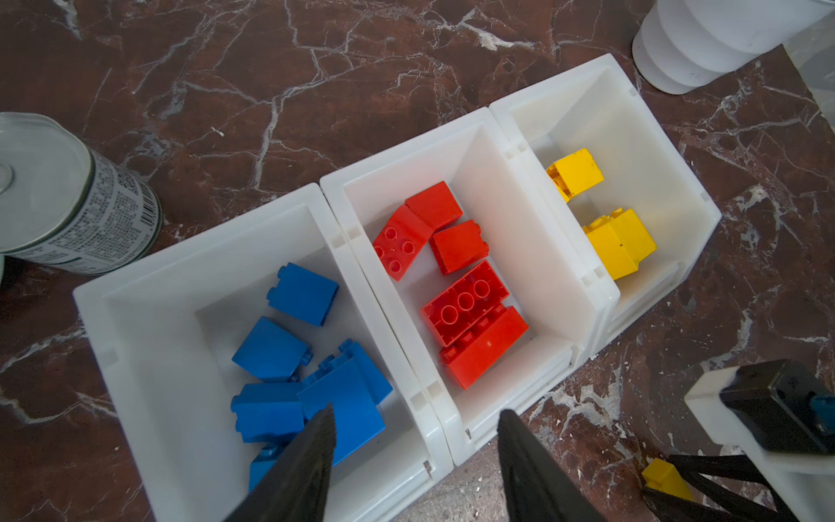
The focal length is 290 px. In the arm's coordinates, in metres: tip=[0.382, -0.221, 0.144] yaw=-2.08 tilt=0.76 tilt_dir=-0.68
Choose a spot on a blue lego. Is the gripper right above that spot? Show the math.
Blue lego: pixel (302, 296)
Going straight down, the gripper lands at: (387, 390)
Error right in the picture ≈ -0.061 m
Error up in the picture ≈ 0.058 m
Picture right, in the arm's axes = (cos(yaw), sin(yaw)) = (cos(-2.08), sin(-2.08)) = (-0.487, -0.873)
Picture up, in the arm's axes = (-sin(yaw), cos(yaw)) = (0.873, -0.487)
Move = error right × picture right + error up × picture up = -0.061 × (-0.487, -0.873) + 0.058 × (0.873, -0.487) = (0.080, 0.025) m
New position = tip + move = (0.382, -0.221) + (0.080, 0.025) = (0.462, -0.196) m
Length of the move = √(0.080² + 0.025²) = 0.084 m
Lined up (within 0.02 m)? 0.084 ≥ 0.02, so no
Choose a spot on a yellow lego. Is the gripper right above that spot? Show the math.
Yellow lego: pixel (575, 175)
Going straight down, the gripper lands at: (387, 390)
Error right in the picture ≈ 0.157 m
Error up in the picture ≈ 0.158 m
Picture right, in the arm's axes = (cos(yaw), sin(yaw)) = (cos(-2.08), sin(-2.08)) = (-0.487, -0.873)
Picture up, in the arm's axes = (-sin(yaw), cos(yaw)) = (0.873, -0.487)
Move = error right × picture right + error up × picture up = 0.157 × (-0.487, -0.873) + 0.158 × (0.873, -0.487) = (0.061, -0.214) m
New position = tip + move = (0.382, -0.221) + (0.061, -0.214) = (0.443, -0.435) m
Length of the move = √(0.061² + (-0.214)²) = 0.223 m
Lined up (within 0.02 m)? 0.223 ≥ 0.02, so no
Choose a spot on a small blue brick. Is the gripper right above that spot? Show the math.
Small blue brick: pixel (340, 388)
Going straight down, the gripper lands at: (387, 390)
Error right in the picture ≈ -0.027 m
Error up in the picture ≈ 0.004 m
Picture right, in the arm's axes = (cos(yaw), sin(yaw)) = (cos(-2.08), sin(-2.08)) = (-0.487, -0.873)
Picture up, in the arm's axes = (-sin(yaw), cos(yaw)) = (0.873, -0.487)
Move = error right × picture right + error up × picture up = -0.027 × (-0.487, -0.873) + 0.004 × (0.873, -0.487) = (0.017, 0.022) m
New position = tip + move = (0.382, -0.221) + (0.017, 0.022) = (0.399, -0.199) m
Length of the move = √(0.017² + 0.022²) = 0.028 m
Lined up (within 0.02 m)? 0.028 ≥ 0.02, so no
